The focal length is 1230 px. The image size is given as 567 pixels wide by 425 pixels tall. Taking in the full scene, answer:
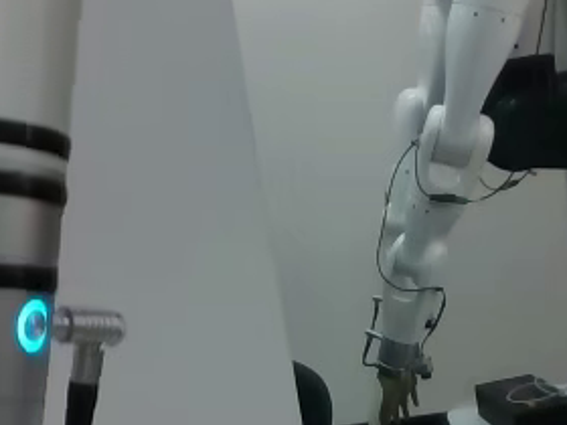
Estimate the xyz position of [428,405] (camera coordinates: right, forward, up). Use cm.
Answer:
(31.8, 272.7, -42.6)

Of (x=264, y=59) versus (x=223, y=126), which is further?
(x=264, y=59)

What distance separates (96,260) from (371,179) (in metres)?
1.805

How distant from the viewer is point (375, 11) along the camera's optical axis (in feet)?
8.132

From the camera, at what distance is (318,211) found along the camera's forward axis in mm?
2567

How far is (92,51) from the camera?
744 mm

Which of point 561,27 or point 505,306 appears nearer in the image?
point 561,27

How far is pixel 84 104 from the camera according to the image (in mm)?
749

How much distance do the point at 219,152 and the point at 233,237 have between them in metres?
0.053

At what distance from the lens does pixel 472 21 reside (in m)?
1.800

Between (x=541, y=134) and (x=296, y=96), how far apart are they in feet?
2.236

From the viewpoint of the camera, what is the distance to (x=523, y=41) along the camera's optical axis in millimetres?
2048

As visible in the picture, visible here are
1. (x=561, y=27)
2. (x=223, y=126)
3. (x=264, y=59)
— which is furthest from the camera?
(x=264, y=59)

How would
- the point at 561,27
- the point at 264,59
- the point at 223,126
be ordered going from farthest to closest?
the point at 264,59 → the point at 561,27 → the point at 223,126

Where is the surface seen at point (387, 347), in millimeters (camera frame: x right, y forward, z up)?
(166, 1971, -215)

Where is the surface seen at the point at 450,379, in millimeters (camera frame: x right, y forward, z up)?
(359, 2682, -361)

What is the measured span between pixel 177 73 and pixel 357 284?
1.879 meters

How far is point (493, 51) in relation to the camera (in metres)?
1.809

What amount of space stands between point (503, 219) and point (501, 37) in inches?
34.15

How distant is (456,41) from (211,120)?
1.130 metres

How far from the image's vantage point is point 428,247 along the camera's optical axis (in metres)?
1.879

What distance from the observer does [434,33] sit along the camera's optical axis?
206.3 centimetres

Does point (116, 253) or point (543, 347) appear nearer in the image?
point (116, 253)
